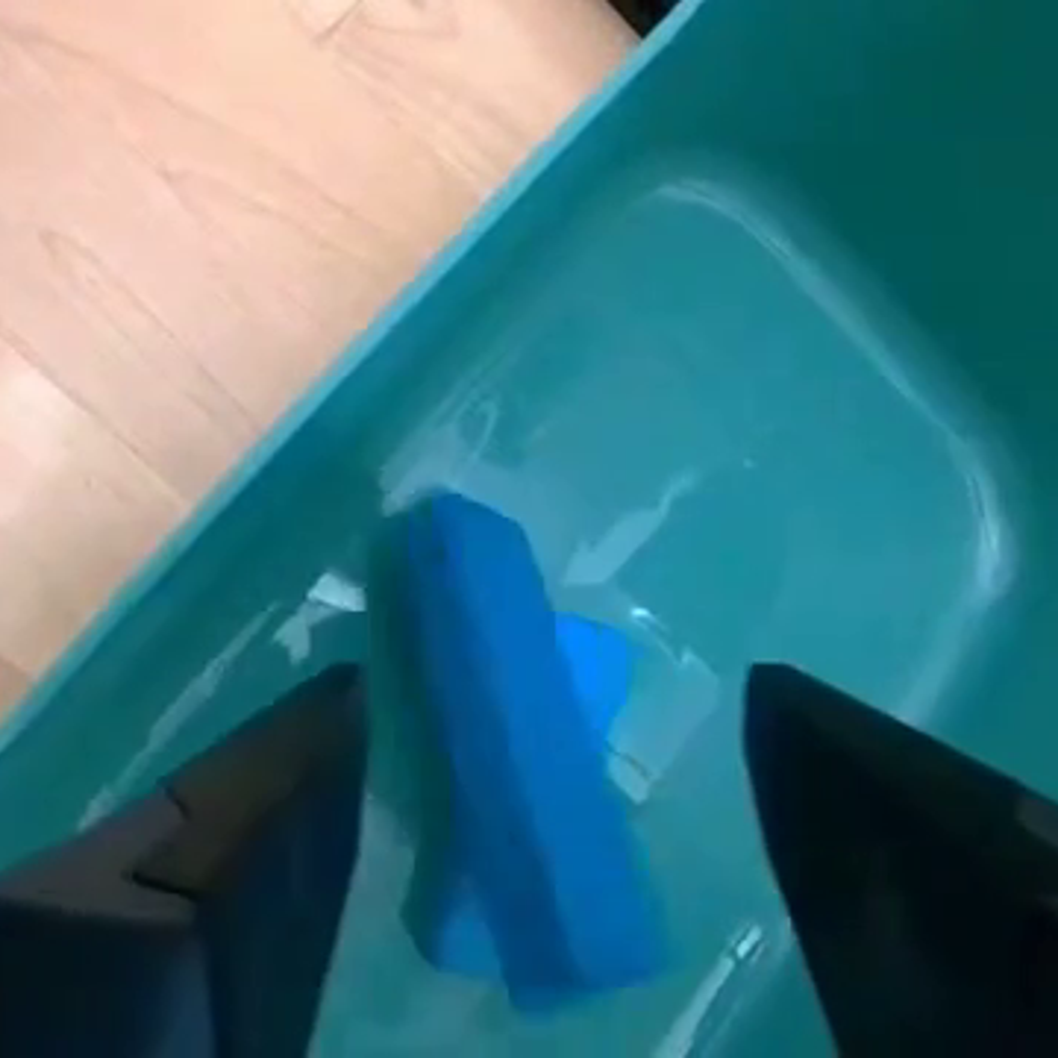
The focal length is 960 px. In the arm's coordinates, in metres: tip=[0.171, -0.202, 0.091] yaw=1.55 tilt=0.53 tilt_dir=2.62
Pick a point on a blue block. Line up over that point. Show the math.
Blue block: pixel (515, 689)
Spot straight below the gripper: (409, 667)
Offset right in the image ≈ 0.015 m
Offset up in the image ≈ -0.004 m
Image right, in the arm's axes = (cos(yaw), sin(yaw)) = (cos(1.55), sin(1.55)) = (0.021, 1.000)
Image up, in the arm's axes = (-sin(yaw), cos(yaw)) = (-1.000, 0.021)
Move = offset right × image right + offset up × image up = 0.015 × (0.021, 1.000) + (-0.004) × (-1.000, 0.021) = (0.004, 0.015) m
Goal = tip + move = (0.171, -0.202) + (0.004, 0.015) = (0.175, -0.187) m
Length of the move = √(0.004² + 0.015²) = 0.016 m
Already lined up (within 0.02 m)? 0.016 < 0.02, so yes
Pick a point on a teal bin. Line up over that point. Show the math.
Teal bin: pixel (889, 368)
Spot straight below the gripper: (409, 667)
Offset right in the image ≈ 0.130 m
Offset up in the image ≈ 0.075 m
Image right, in the arm's axes = (cos(yaw), sin(yaw)) = (cos(1.55), sin(1.55)) = (0.021, 1.000)
Image up, in the arm's axes = (-sin(yaw), cos(yaw)) = (-1.000, 0.021)
Move = offset right × image right + offset up × image up = 0.130 × (0.021, 1.000) + 0.075 × (-1.000, 0.021) = (-0.072, 0.132) m
Goal = tip + move = (0.171, -0.202) + (-0.072, 0.132) = (0.099, -0.070) m
Length of the move = √((-0.072)² + 0.132²) = 0.150 m
Already lined up (within 0.02 m)? 0.150 ≥ 0.02, so no
